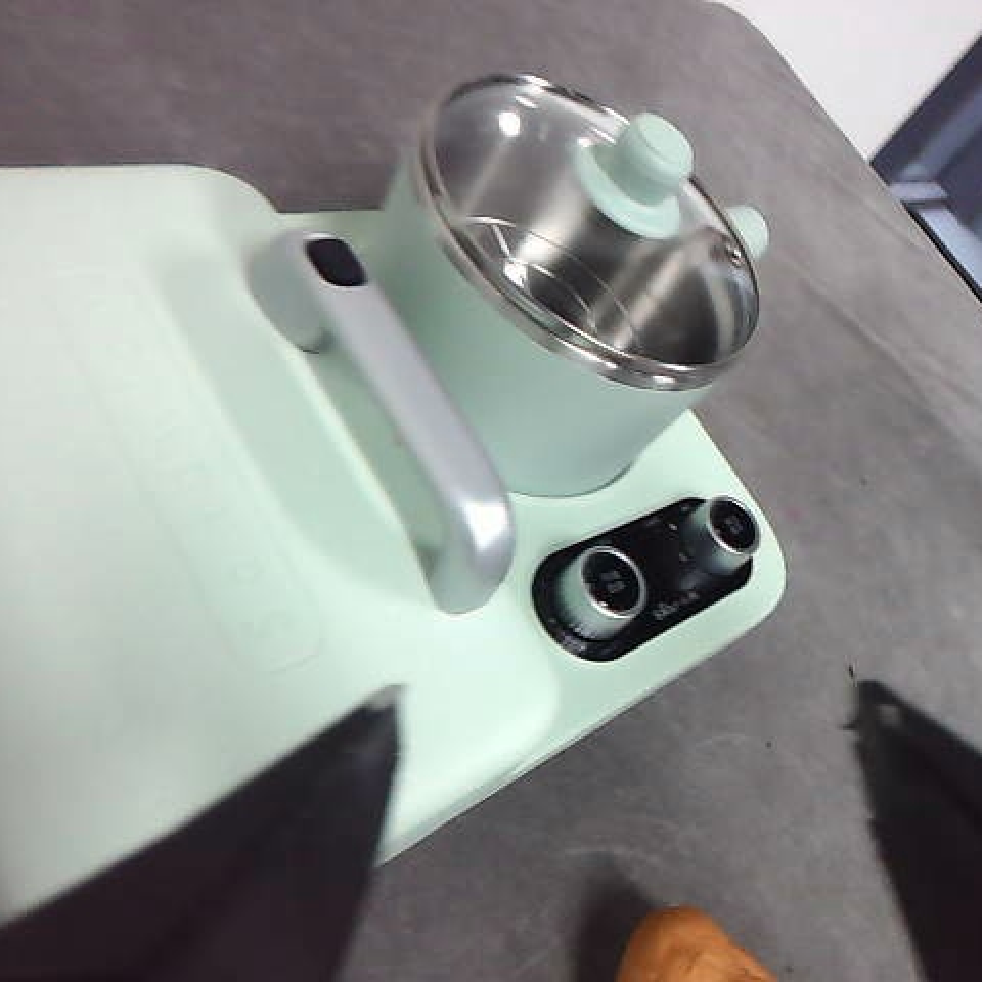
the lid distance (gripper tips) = 27.4 centimeters
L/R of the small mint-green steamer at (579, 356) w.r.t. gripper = left
